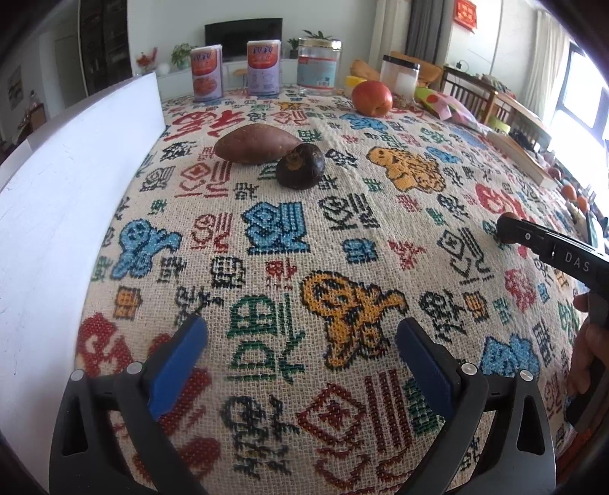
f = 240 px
Q: To bring the camera into contact with one of the red apple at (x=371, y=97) or the dark round fruit at (x=301, y=169), which needs more travel?
A: The red apple.
Q: Suppose the camera faces due south. Is the sweet potato on the east or west side of the red apple?
A: East.
Q: Which side of the red apple needs a block so the sweet potato can't slide sideways into it, right or left, from the camera's view?
A: Left.
